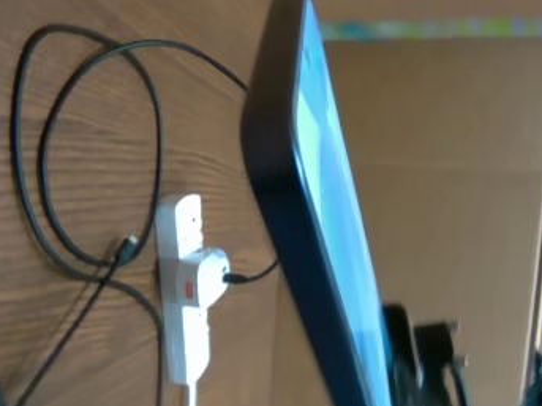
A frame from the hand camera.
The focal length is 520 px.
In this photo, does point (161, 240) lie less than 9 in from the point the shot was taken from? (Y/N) N.
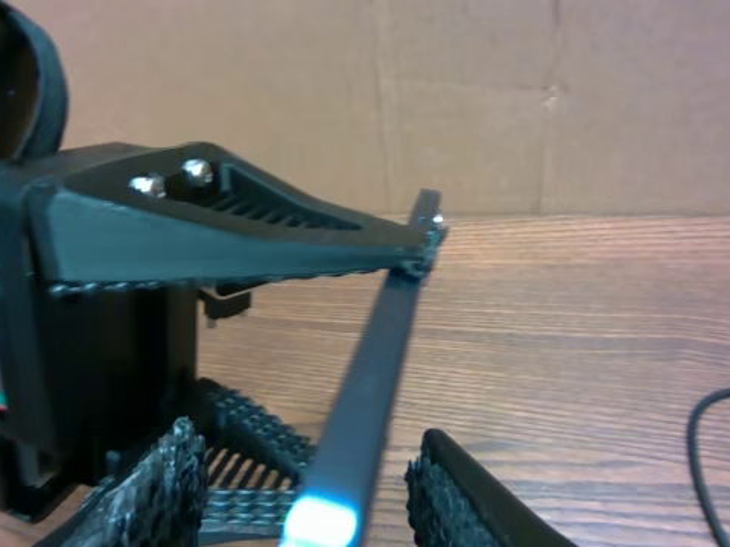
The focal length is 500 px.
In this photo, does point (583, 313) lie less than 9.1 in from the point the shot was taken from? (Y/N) N.
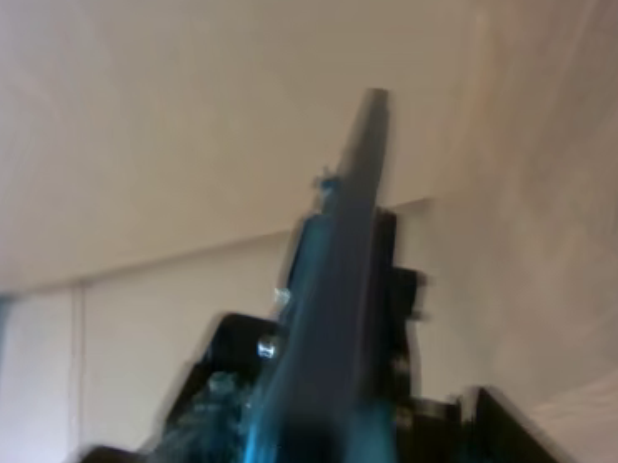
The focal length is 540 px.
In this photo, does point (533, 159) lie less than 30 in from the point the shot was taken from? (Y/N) Y.
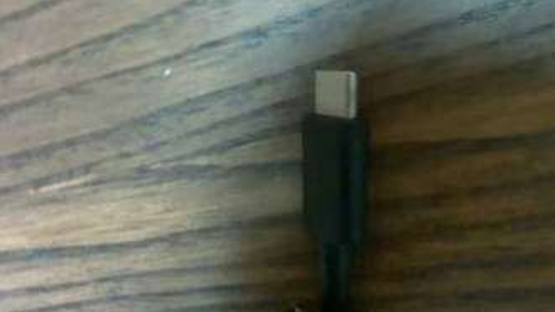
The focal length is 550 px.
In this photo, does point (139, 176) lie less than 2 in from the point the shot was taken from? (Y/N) N.
